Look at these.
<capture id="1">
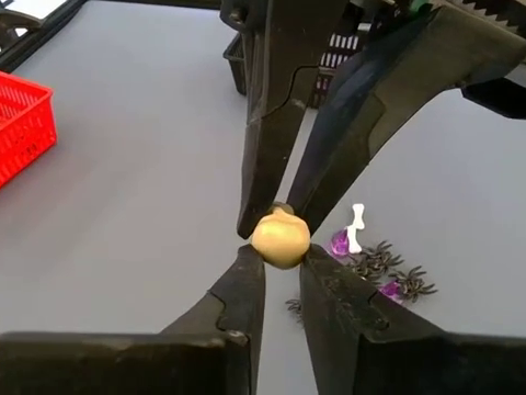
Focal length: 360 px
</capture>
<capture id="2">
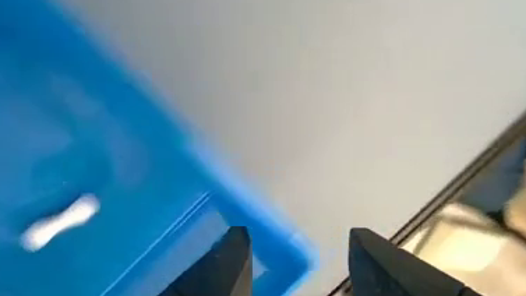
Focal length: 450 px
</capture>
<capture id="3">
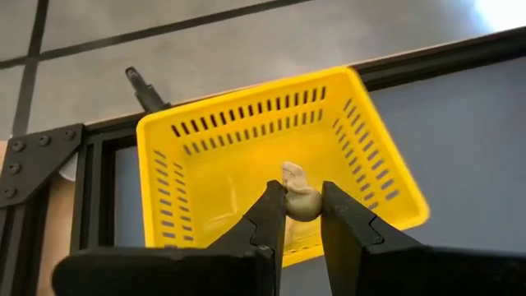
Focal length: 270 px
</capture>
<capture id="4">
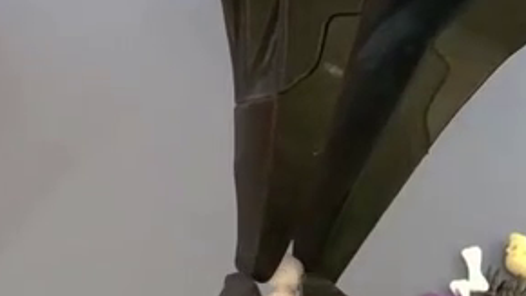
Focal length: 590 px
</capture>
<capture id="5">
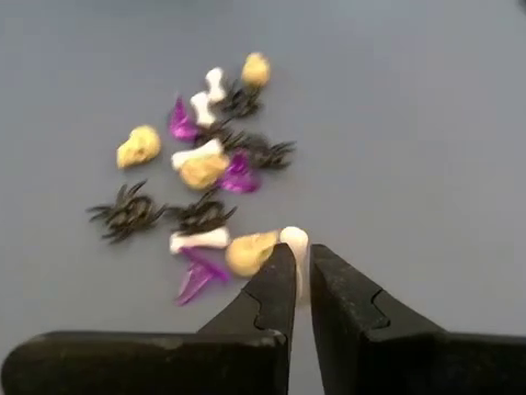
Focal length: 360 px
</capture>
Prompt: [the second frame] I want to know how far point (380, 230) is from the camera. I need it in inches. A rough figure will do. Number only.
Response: 12

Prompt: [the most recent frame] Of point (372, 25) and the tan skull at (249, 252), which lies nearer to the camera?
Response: tan skull at (249, 252)

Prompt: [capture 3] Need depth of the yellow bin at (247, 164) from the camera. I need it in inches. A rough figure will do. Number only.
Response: 9

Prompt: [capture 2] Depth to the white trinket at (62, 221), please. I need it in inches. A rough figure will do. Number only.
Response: 6

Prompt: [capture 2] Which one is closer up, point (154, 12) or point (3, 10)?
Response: point (3, 10)

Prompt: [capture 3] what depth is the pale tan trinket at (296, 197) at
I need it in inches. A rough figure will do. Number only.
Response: 4

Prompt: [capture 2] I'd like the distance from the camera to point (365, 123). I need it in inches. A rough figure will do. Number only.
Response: 9

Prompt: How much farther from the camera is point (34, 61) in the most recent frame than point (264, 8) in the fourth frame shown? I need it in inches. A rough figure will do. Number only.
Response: 4

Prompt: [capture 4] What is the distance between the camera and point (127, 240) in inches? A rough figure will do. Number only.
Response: 11

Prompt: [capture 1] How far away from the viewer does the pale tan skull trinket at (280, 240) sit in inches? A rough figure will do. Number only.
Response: 4

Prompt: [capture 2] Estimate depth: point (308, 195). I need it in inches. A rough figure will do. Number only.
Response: 10

